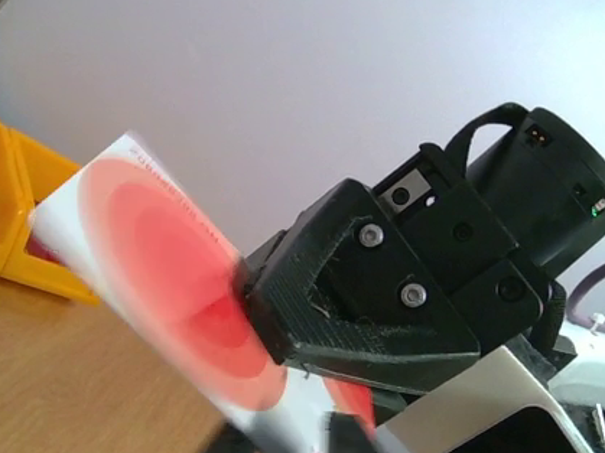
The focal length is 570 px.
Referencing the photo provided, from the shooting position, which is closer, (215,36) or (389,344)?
(389,344)

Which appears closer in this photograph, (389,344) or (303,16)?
(389,344)

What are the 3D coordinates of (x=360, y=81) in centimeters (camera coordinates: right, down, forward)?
(7.4, -18.6, 73.3)

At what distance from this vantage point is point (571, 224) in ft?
0.78

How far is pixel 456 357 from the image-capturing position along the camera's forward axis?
151 millimetres

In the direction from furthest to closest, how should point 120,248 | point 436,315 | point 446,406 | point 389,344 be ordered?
point 446,406
point 436,315
point 389,344
point 120,248

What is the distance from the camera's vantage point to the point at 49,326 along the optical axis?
57.1cm

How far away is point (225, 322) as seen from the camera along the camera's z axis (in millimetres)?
101

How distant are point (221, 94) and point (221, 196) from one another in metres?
0.14

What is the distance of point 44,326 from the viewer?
0.56 meters

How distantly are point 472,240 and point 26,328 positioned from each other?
49.6cm

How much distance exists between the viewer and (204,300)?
0.10m

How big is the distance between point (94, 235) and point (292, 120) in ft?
2.25

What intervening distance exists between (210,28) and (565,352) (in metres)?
0.61

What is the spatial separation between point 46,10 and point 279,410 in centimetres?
83.2

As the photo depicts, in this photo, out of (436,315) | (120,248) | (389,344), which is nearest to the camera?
(120,248)

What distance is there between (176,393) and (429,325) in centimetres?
57.5

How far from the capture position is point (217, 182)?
2.540ft

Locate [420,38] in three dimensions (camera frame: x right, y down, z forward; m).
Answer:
(0.147, -0.235, 0.715)

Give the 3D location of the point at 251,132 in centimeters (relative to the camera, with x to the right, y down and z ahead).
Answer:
(-6.8, -12.6, 76.0)

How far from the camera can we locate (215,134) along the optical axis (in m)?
0.77

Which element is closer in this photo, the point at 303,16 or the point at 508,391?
the point at 508,391

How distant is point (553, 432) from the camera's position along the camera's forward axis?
16.8cm
